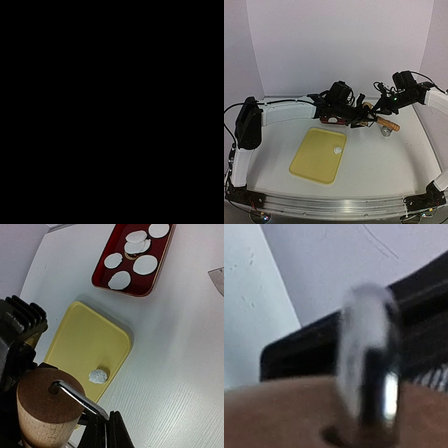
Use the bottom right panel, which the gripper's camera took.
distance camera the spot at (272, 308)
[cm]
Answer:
Roughly 47.7 cm.
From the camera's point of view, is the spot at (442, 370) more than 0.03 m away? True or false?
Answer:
true
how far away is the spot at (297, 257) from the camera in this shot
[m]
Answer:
Maybe 0.519 m.
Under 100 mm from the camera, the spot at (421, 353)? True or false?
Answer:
true
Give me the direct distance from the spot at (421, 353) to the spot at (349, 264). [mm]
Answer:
454 mm or so.
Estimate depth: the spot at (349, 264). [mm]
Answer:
That's 506 mm.
